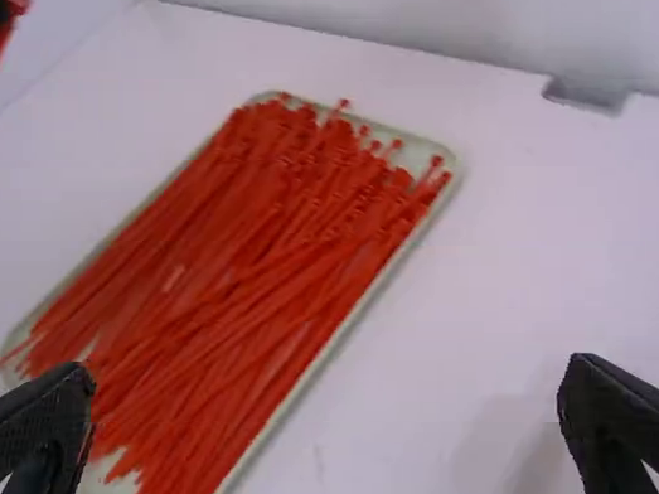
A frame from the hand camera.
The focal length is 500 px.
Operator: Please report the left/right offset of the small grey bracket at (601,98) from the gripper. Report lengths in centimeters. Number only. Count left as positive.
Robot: -23.7
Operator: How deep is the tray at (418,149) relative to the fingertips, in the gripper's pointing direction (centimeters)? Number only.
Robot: 34.6
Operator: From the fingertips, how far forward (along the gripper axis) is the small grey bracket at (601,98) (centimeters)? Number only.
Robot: 35.2
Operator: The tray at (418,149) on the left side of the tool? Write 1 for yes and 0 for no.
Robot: 0
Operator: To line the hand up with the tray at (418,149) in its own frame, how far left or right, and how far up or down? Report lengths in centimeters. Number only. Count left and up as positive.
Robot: -8.1, -7.3
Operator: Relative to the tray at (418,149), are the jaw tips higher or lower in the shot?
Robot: lower
